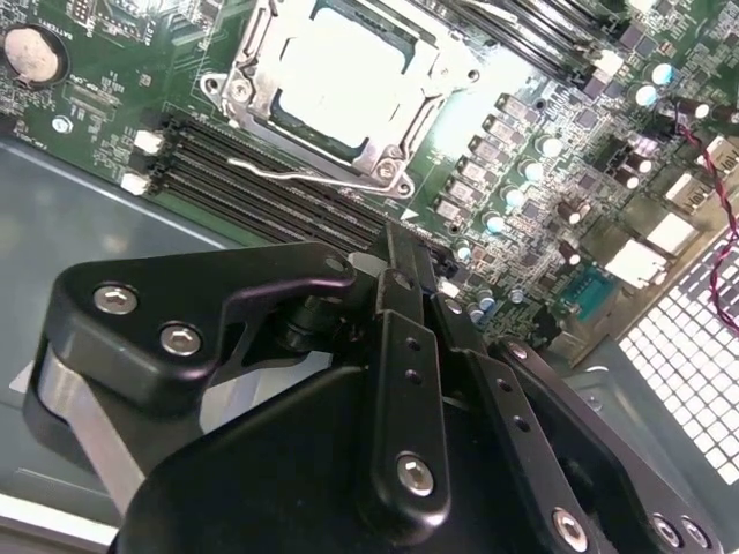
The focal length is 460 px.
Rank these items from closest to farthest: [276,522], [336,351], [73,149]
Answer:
1. [276,522]
2. [336,351]
3. [73,149]

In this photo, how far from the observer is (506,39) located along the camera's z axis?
7.33 inches

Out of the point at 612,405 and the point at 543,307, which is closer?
the point at 612,405

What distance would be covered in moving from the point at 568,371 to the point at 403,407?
18.7cm

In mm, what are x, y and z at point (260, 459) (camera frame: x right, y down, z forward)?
(-15, 25, 62)

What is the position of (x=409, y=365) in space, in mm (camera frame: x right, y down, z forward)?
(8, 17, 85)

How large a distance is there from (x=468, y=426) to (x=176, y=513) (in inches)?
2.15

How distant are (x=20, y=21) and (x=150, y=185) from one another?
79 millimetres

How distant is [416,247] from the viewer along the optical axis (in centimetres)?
15.3

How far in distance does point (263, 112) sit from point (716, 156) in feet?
0.64

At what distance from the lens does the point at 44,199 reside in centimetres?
19.1

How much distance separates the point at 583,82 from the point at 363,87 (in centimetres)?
8.8

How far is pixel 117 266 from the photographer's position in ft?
0.26

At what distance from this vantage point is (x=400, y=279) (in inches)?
4.89

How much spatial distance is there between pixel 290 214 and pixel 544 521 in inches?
7.17

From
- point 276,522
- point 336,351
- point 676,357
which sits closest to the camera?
point 276,522

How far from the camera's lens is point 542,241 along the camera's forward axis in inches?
9.12

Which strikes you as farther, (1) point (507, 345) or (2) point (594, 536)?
(1) point (507, 345)

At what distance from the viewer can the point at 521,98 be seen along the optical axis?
7.81 inches

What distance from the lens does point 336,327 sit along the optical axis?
113 millimetres

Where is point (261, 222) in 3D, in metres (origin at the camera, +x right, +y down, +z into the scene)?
(-0.052, -0.026, 0.224)

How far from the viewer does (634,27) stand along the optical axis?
0.552ft

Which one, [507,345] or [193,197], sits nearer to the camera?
[507,345]
